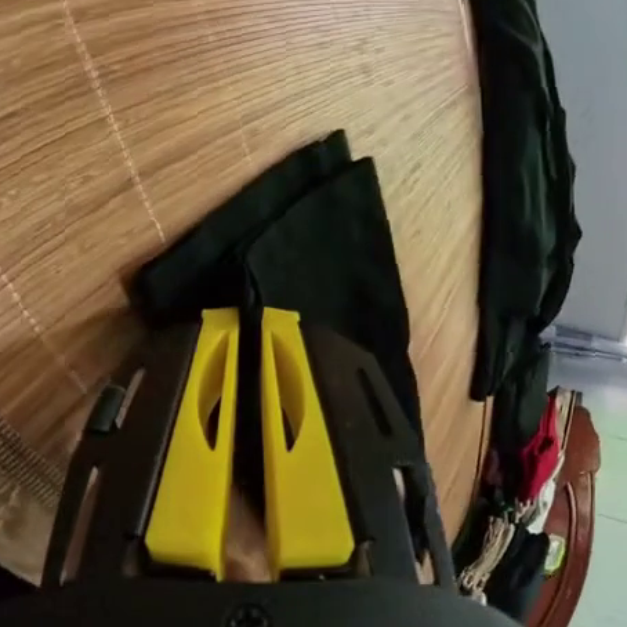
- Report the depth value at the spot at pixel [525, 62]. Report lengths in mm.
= 615
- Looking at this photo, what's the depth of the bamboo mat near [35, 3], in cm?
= 9.2
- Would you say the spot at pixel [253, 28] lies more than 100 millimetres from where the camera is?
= yes
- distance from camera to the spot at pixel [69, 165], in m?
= 0.125
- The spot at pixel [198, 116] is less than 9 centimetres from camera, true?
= no
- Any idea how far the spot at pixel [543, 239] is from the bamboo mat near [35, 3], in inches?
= 34.1
